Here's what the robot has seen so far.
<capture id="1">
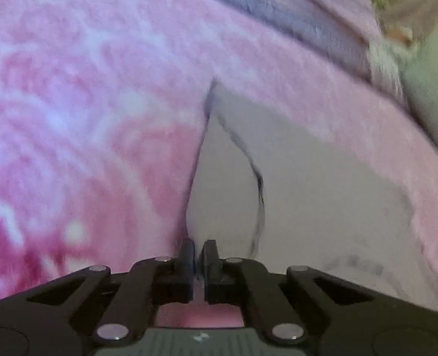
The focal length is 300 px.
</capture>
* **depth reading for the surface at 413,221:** 42.3 centimetres
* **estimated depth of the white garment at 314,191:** 29.3 centimetres
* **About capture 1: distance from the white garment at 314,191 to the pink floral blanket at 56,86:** 25.9 centimetres
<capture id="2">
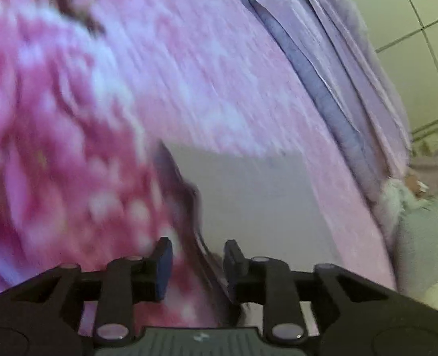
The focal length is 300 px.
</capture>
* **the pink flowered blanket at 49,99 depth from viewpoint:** 12.5 centimetres
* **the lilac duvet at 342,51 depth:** 70.6 centimetres
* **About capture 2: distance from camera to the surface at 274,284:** 8.5 centimetres
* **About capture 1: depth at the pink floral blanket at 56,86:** 21.8 centimetres
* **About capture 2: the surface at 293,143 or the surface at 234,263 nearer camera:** The surface at 234,263
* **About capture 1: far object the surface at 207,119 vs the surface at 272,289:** The surface at 207,119
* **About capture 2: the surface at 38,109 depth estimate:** 11.9 centimetres
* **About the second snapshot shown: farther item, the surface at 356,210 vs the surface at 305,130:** The surface at 356,210
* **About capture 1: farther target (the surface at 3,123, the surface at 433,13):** The surface at 433,13
